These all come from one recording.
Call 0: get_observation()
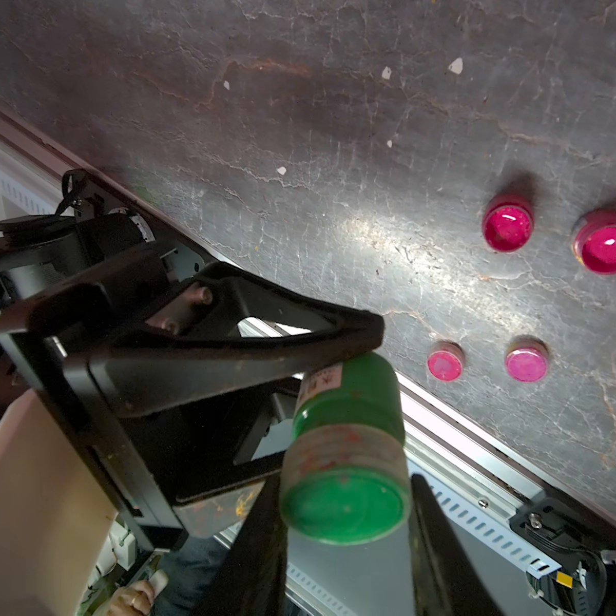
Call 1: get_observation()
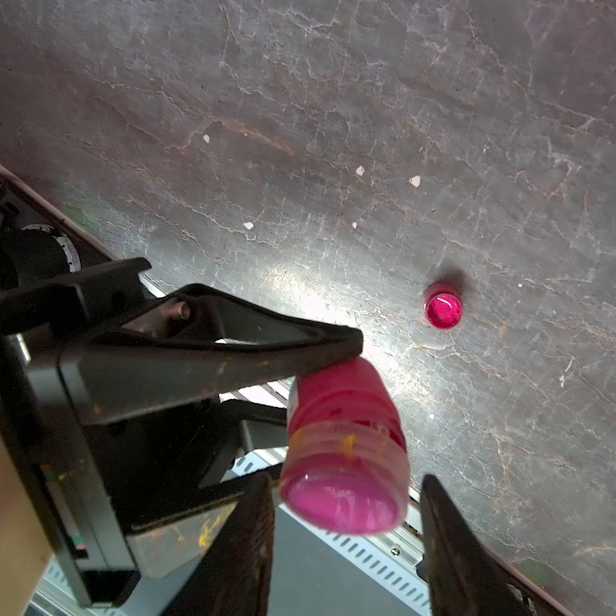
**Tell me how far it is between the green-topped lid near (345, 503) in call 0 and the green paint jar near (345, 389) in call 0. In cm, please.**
2.6 cm

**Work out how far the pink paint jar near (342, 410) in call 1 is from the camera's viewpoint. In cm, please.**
9.4 cm

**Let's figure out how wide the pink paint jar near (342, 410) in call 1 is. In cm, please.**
3.3 cm

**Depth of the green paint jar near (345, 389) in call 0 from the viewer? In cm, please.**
9.6 cm

